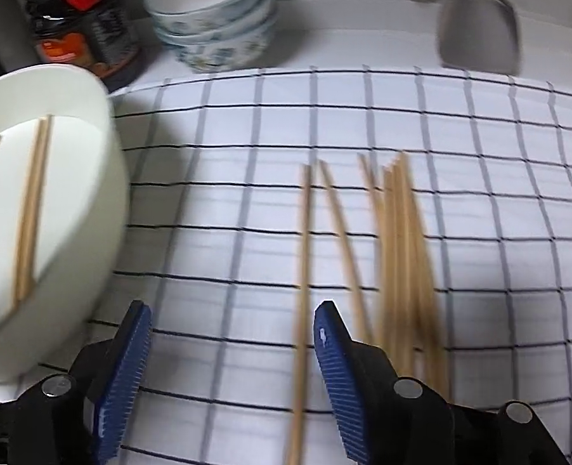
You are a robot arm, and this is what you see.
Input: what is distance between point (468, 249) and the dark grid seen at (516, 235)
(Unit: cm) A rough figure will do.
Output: 5
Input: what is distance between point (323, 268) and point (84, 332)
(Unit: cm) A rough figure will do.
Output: 17
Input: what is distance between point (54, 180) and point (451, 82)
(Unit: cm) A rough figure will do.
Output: 35
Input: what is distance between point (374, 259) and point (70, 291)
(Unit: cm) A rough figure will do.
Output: 19
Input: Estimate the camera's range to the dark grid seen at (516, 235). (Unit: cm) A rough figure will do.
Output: 26
